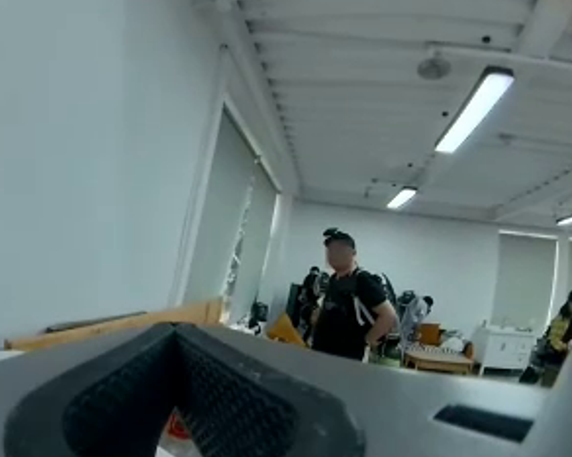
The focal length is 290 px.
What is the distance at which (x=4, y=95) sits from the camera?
0.427 m

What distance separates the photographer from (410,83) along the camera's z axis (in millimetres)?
2296

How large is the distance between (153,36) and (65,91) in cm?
56.0

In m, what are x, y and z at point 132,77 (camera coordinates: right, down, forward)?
(-0.539, -0.568, 0.900)

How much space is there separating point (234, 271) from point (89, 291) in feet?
8.530

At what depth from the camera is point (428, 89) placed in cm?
233.0

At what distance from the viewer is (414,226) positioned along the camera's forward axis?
5200 millimetres

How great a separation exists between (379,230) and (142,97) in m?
4.788

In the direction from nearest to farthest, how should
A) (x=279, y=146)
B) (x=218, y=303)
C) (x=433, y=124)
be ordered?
(x=218, y=303) → (x=433, y=124) → (x=279, y=146)

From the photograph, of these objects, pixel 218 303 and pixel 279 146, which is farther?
pixel 279 146

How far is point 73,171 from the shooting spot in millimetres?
711

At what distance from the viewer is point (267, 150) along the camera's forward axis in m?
3.522

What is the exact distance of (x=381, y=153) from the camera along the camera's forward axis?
371.6cm

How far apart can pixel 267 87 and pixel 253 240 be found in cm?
213.3

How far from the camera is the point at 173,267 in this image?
1527 mm

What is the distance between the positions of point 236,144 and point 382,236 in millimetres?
3345

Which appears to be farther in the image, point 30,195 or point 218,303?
point 218,303

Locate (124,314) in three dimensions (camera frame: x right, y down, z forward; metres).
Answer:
(-0.657, 0.396, 1.126)

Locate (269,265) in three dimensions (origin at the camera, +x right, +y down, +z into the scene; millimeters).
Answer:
(-265, 625, 5120)

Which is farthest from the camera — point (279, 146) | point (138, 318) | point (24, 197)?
point (279, 146)

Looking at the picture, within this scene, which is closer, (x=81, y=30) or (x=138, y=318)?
(x=81, y=30)

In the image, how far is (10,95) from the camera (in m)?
0.443

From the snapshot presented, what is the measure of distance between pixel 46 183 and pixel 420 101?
2805 mm
